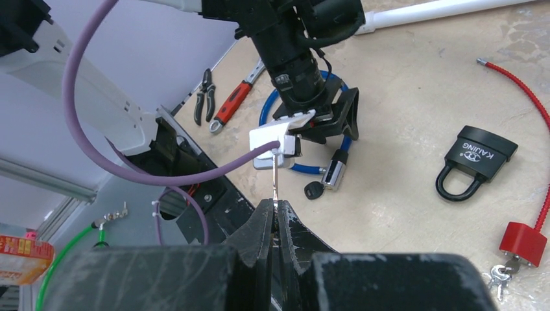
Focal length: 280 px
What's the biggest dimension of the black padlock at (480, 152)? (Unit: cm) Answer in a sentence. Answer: The real-world length of the black padlock at (480, 152) comes to approximately 8.7 centimeters.
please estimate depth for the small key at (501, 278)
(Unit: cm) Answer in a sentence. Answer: Looking through the camera, the small key at (501, 278) is about 28.0 centimeters away.
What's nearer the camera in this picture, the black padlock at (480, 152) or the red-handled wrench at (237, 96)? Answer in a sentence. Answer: Comparing the black padlock at (480, 152) and the red-handled wrench at (237, 96), the smaller distance from the camera belongs to the black padlock.
